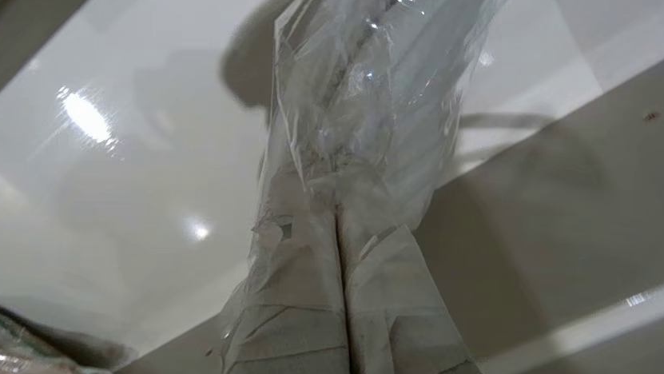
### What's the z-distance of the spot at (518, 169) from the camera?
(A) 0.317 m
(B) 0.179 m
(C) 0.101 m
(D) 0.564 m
(A)

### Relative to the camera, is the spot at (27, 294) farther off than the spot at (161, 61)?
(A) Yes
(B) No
(A)

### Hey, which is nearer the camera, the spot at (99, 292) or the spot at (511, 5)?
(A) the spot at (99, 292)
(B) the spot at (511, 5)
(B)

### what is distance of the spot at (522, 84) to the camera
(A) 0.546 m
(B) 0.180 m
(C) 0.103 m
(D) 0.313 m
(D)

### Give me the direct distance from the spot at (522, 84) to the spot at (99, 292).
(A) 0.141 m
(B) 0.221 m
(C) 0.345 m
(C)

